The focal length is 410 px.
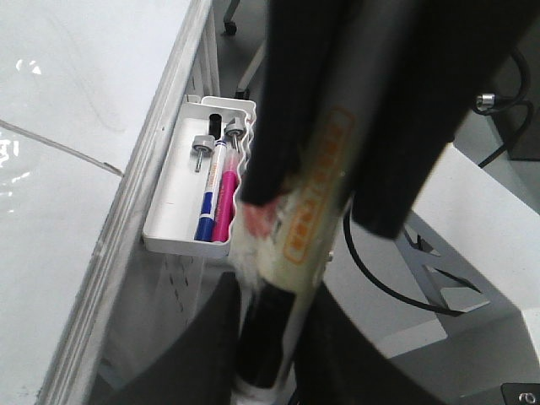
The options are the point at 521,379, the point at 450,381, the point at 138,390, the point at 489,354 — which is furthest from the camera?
the point at 450,381

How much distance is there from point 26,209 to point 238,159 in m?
0.304

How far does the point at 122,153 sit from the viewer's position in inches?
10.19

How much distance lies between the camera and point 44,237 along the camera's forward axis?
204mm

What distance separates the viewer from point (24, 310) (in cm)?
18.6

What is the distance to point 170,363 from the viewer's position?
2.81 inches

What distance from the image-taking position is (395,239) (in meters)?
0.083

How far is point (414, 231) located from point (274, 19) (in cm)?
41.3

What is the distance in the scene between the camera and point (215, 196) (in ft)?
1.477

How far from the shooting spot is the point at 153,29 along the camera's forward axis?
328 mm

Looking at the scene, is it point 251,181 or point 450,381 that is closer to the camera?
point 251,181

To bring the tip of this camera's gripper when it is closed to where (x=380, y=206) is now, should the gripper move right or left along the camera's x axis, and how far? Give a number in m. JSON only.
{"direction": "right", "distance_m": 0.021}

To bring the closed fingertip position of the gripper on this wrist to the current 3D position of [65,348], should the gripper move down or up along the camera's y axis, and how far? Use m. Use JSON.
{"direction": "down", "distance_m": 0.041}

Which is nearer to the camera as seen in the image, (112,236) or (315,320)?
(315,320)

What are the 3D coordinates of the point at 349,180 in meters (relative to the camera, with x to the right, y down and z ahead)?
(0.015, -0.001, 0.080)

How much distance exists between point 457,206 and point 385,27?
41.3cm

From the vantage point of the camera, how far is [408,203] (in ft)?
0.256

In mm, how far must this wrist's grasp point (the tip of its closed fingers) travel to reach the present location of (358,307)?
1100

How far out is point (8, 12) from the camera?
23.4 cm

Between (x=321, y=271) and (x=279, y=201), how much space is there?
26 mm

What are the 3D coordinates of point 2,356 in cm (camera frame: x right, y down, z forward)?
(-11.0, 7.0, 17.3)

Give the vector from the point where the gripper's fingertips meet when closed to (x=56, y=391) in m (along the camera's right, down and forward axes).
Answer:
(-0.093, 0.056, 0.066)

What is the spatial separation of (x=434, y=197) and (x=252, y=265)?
1.230 feet

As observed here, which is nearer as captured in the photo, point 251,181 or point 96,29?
point 251,181

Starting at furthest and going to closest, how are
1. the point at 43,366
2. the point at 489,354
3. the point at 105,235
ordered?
1. the point at 489,354
2. the point at 105,235
3. the point at 43,366

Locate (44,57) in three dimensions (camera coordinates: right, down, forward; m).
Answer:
(-0.130, -0.073, 0.241)

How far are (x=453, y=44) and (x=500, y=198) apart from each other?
444mm
